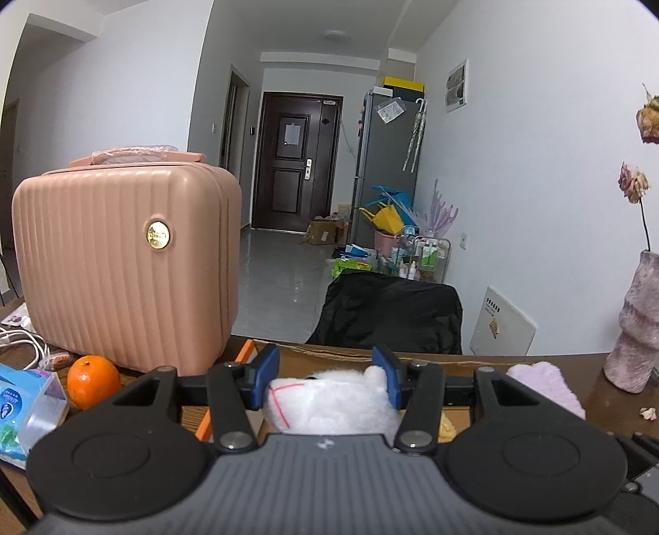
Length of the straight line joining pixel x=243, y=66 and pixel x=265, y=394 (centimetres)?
394.1 centimetres

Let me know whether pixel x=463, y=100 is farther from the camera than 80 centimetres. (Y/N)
Y

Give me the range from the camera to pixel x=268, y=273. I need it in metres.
2.991 metres

